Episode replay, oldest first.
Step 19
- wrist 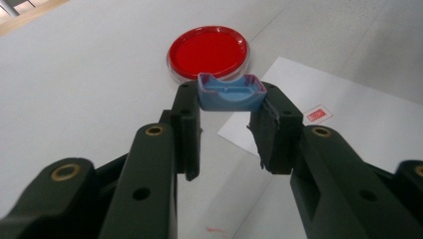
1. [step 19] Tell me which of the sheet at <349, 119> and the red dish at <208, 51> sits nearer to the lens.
the sheet
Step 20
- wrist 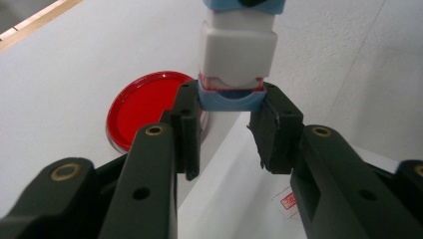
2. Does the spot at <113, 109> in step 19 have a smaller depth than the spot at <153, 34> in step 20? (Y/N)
Y
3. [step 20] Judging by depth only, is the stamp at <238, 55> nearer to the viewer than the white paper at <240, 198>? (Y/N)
Y
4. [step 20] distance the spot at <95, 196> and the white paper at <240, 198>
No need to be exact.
~4 inches
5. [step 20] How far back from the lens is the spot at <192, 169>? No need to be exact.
~3 inches
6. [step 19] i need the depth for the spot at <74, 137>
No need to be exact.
~7 inches
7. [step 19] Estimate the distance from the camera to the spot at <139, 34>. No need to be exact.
~10 inches
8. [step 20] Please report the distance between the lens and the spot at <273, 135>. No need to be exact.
~3 inches
